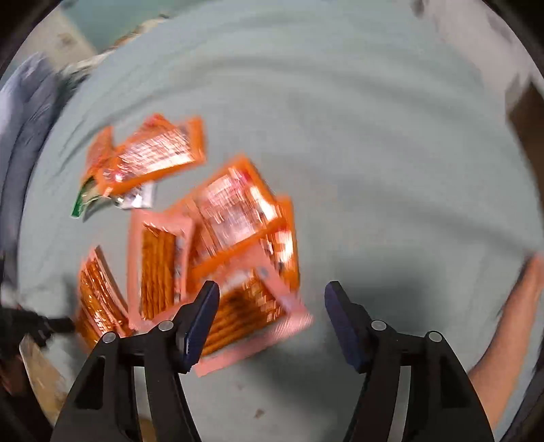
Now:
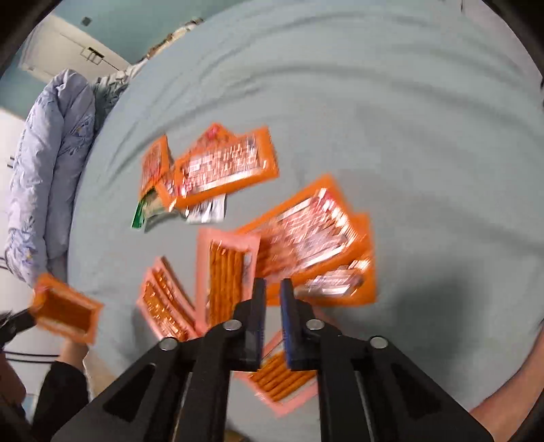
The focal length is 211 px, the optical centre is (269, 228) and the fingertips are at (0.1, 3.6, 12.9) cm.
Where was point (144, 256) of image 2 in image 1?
[81, 245]
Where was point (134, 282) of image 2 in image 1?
[71, 273]
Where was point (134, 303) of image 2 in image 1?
[69, 295]
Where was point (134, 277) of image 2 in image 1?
[71, 268]
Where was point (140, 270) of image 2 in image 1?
[76, 260]
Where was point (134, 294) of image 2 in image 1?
[71, 285]
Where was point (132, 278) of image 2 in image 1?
[69, 269]
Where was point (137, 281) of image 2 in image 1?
[74, 271]
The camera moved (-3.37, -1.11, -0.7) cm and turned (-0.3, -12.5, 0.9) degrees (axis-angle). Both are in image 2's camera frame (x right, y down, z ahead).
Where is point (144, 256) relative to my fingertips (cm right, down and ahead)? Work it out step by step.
Same point in image 1: (81, 245)
Lens distortion: too large to triangulate
Estimated depth ≈ 23.8 cm
Right of the camera ≈ -16.4 cm
Down from the camera ≈ 3.7 cm
From the fingertips = (right, down, depth) - fingertips = (-16.4, 3.7, 23.8) - (0.1, 3.6, 12.9) = (-16.5, 0.1, 10.9) cm
Between the fingers? no
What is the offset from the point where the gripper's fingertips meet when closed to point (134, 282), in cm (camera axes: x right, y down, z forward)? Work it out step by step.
Same point in image 1: (71, 273)
Lens distortion: too large to triangulate
Estimated depth ≈ 23.0 cm
Right of the camera ≈ -17.9 cm
Down from the camera ≈ 7.2 cm
From the fingertips = (right, down, depth) - fingertips = (-17.9, 7.2, 23.0) - (0.1, 3.6, 12.9) = (-18.0, 3.6, 10.1) cm
Between the fingers? no
